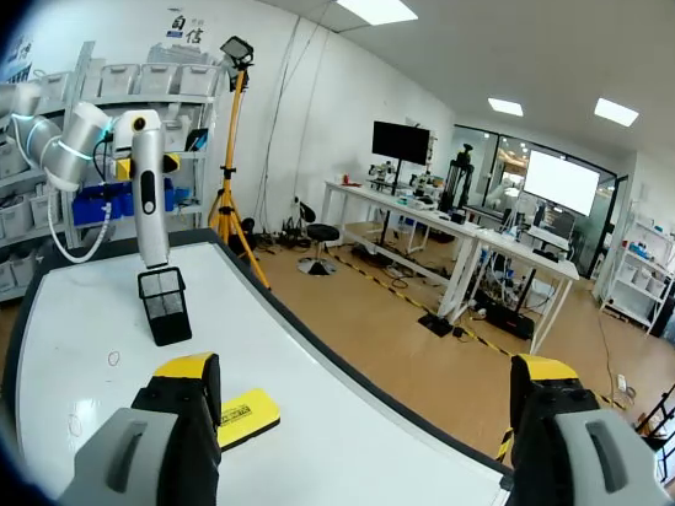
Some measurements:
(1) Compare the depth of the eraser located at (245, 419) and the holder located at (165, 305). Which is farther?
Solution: The holder is more distant.
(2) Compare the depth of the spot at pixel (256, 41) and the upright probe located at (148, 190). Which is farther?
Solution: The spot at pixel (256, 41) is more distant.
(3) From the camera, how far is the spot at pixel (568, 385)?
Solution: Roughly 5.0 centimetres.
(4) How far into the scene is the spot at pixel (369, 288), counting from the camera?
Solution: It's about 221.6 centimetres away.
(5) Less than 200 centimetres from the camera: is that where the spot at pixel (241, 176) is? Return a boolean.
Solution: False
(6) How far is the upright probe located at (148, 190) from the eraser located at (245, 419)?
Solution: It comes to 30.5 centimetres.
